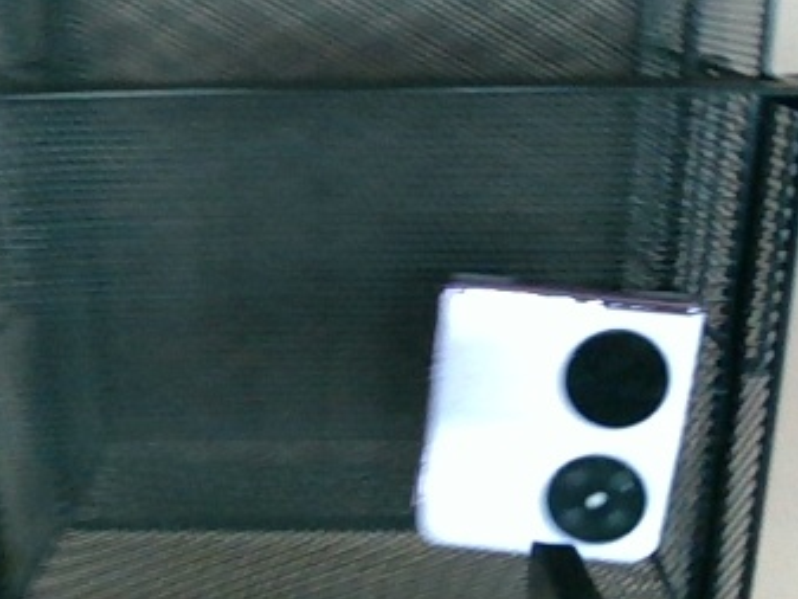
**Question:** my fingertips and the lilac flip phone at (557, 420): how far apart? In centimeters, please. Answer in JSON.
**Answer:** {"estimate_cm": 13.4}

